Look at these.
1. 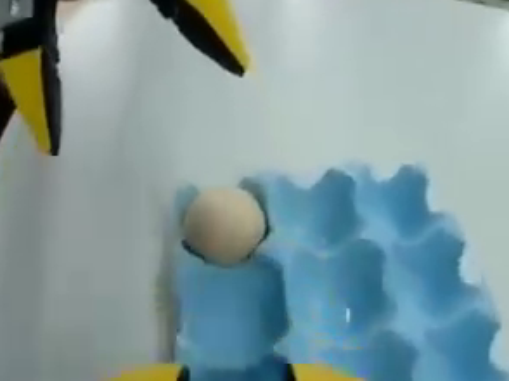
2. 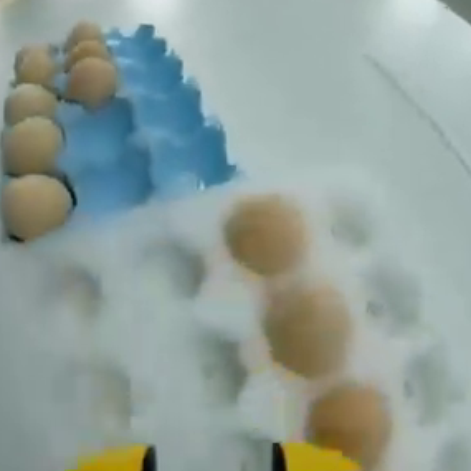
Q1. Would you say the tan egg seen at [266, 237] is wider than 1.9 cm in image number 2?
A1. Yes

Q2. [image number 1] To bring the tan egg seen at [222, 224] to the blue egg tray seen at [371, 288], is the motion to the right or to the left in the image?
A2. Right

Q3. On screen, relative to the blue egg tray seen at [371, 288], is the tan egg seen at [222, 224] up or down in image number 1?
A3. Up

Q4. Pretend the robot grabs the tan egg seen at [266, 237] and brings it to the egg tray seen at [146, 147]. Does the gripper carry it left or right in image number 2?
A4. Left

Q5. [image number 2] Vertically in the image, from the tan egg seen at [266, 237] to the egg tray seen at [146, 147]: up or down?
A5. Up

